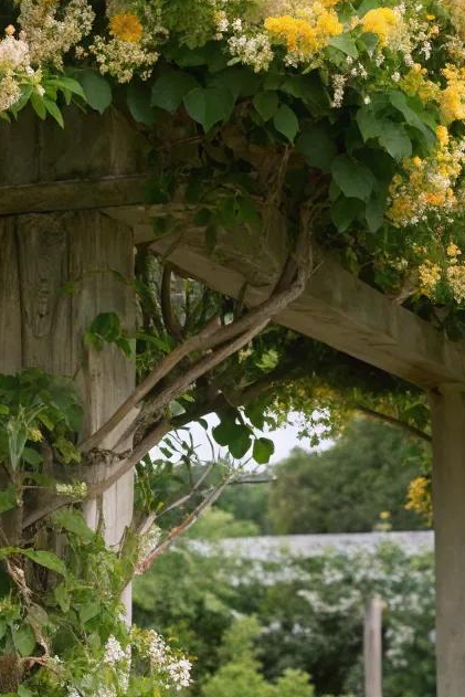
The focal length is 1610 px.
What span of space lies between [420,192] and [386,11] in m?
0.44

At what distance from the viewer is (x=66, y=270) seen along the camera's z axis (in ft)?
9.20

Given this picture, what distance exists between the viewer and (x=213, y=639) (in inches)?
542

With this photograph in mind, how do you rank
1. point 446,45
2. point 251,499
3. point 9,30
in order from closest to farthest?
point 9,30, point 446,45, point 251,499

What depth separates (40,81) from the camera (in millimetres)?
2490

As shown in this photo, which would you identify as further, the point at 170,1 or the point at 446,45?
the point at 446,45

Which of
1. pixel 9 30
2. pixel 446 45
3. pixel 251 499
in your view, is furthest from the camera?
pixel 251 499

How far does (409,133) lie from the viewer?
2.69 meters

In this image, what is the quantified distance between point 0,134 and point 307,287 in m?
0.85

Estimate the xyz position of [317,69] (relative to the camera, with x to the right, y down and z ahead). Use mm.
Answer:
(135, -436, 2602)

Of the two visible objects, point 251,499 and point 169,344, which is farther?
point 251,499

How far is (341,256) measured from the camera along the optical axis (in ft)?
11.4

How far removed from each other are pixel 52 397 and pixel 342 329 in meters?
1.23

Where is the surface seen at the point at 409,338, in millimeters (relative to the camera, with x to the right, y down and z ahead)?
(452, -25, 4135)

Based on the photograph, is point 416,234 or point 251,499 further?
point 251,499

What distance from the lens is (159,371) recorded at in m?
2.87

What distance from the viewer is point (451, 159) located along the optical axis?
3026mm

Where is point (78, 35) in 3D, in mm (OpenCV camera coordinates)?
(-233, -474, 2554)

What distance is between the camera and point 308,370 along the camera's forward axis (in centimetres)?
436

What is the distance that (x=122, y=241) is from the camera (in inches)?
114

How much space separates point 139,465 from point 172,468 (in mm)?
385

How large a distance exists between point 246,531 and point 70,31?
13767 millimetres

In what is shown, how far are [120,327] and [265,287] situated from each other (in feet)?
1.79
